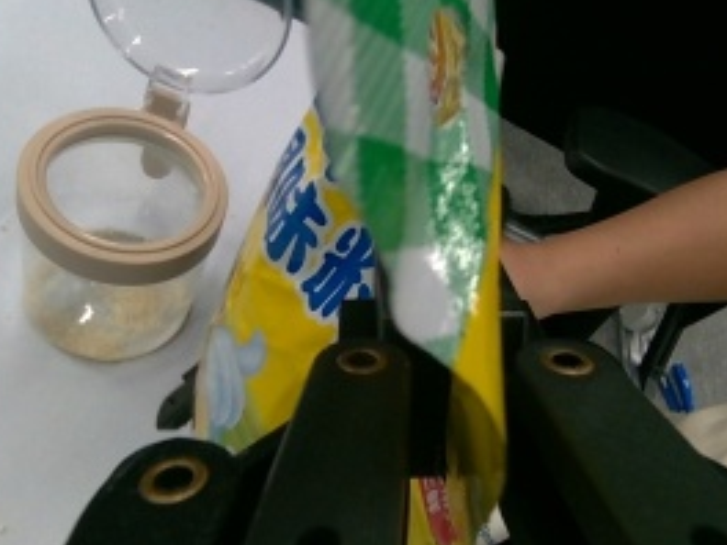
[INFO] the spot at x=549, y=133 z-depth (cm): 134
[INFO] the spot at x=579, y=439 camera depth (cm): 6
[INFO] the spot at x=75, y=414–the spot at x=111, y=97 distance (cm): 20
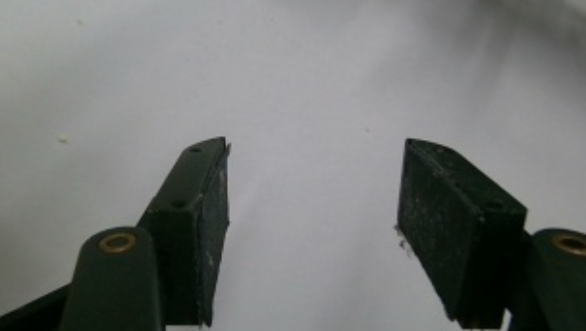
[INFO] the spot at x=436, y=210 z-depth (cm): 9
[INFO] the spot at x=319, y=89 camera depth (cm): 21
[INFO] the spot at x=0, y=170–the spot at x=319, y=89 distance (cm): 14
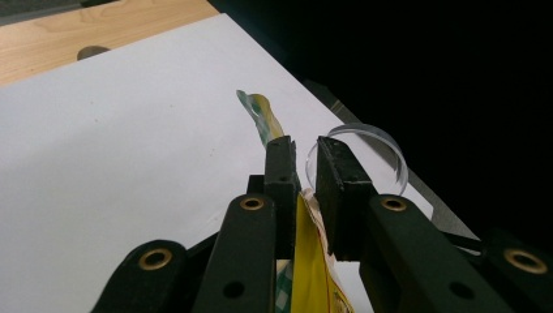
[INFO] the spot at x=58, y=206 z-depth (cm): 25
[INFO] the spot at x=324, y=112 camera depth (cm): 48
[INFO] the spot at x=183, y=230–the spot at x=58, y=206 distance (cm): 11
